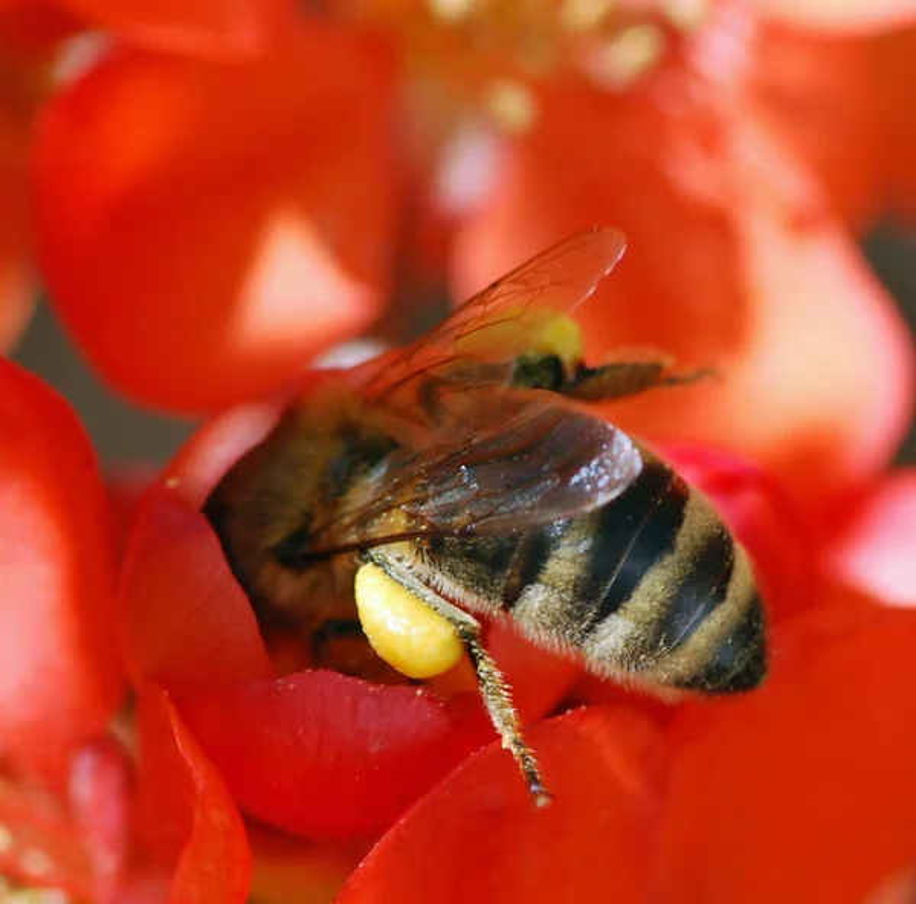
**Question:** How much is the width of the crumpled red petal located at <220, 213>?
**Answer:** 0.011 metres

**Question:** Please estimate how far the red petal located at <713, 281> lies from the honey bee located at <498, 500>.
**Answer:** 0.026 metres

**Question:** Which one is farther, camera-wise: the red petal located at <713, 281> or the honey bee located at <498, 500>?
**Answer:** The red petal

